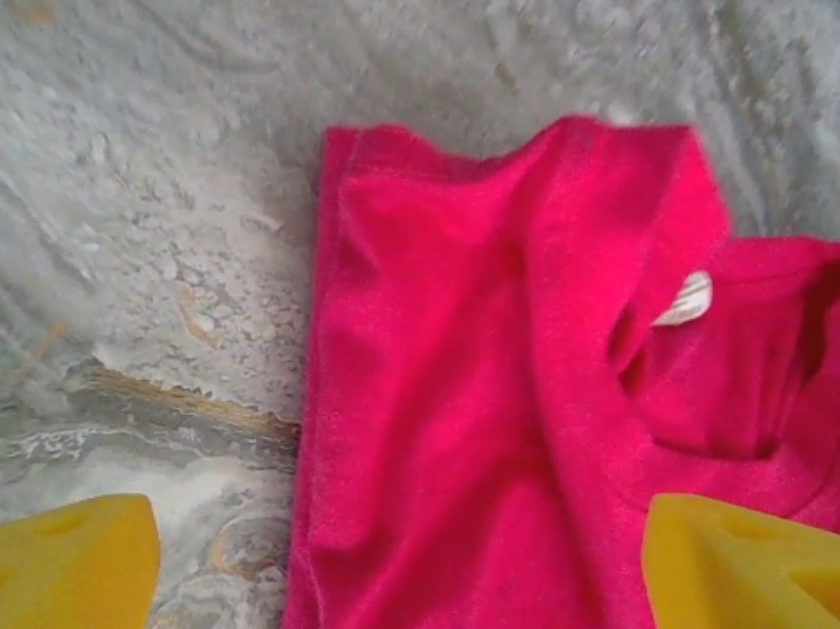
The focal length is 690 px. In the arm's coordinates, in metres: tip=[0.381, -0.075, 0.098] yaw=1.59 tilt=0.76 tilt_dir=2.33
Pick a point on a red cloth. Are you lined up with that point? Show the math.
Red cloth: pixel (504, 406)
Going straight down, the gripper lands at: (203, 437)
Offset right in the picture ≈ 0.069 m
Offset up in the picture ≈ 0.004 m
Picture right, in the arm's axes = (cos(yaw), sin(yaw)) = (cos(1.59), sin(1.59)) = (-0.019, 1.000)
Picture up, in the arm's axes = (-sin(yaw), cos(yaw)) = (-1.000, -0.019)
Move = offset right × picture right + offset up × picture up = 0.069 × (-0.019, 1.000) + 0.004 × (-1.000, -0.019) = (-0.005, 0.069) m
Goal = tip + move = (0.381, -0.075) + (-0.005, 0.069) = (0.376, -0.006) m
Length of the move = √((-0.005)² + 0.069²) = 0.069 m
Lined up (within 0.02 m)? 0.069 ≥ 0.02, so no
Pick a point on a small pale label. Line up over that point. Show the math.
Small pale label: pixel (697, 305)
Going straight down, the gripper lands at: (203, 437)
Offset right in the picture ≈ 0.152 m
Offset up in the picture ≈ 0.029 m
Picture right, in the arm's axes = (cos(yaw), sin(yaw)) = (cos(1.59), sin(1.59)) = (-0.019, 1.000)
Picture up, in the arm's axes = (-sin(yaw), cos(yaw)) = (-1.000, -0.019)
Move = offset right × picture right + offset up × picture up = 0.152 × (-0.019, 1.000) + 0.029 × (-1.000, -0.019) = (-0.032, 0.151) m
Goal = tip + move = (0.381, -0.075) + (-0.032, 0.151) = (0.349, 0.076) m
Length of the move = √((-0.032)² + 0.151²) = 0.154 m
Lined up before moving (within 0.02 m)? 0.154 ≥ 0.02, so no
